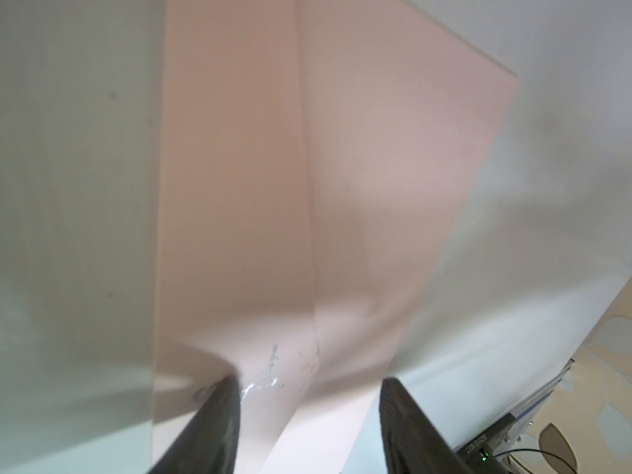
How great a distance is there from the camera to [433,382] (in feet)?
0.629

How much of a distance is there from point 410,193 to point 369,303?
0.044 metres

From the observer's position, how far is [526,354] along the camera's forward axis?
28.9 cm

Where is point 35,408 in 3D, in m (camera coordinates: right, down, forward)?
(-0.067, 0.038, 0.064)

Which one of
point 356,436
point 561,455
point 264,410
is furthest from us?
point 561,455

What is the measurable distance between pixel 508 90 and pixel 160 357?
0.128 meters

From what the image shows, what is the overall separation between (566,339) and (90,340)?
0.493 metres

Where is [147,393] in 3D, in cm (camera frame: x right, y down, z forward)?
(-4.8, 4.2, 7.8)

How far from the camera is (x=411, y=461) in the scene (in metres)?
0.068

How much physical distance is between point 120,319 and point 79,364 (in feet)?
0.047

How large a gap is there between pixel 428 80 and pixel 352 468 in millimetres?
216

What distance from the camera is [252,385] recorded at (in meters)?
0.098

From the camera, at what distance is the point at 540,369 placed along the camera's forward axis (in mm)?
368

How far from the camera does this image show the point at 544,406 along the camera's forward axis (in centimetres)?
56.4

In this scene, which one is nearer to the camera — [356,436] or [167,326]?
[167,326]

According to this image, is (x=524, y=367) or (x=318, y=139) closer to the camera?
(x=318, y=139)

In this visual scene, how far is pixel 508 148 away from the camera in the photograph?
0.339 feet

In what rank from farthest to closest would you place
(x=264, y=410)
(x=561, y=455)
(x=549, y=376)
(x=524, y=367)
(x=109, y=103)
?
(x=561, y=455) → (x=549, y=376) → (x=524, y=367) → (x=264, y=410) → (x=109, y=103)

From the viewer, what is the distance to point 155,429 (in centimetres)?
8.5

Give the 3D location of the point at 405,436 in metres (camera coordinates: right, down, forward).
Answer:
(0.023, 0.048, 0.071)

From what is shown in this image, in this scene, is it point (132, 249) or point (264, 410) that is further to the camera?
point (264, 410)

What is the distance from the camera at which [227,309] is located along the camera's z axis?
7.8 centimetres

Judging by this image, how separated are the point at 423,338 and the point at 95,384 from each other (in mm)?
141
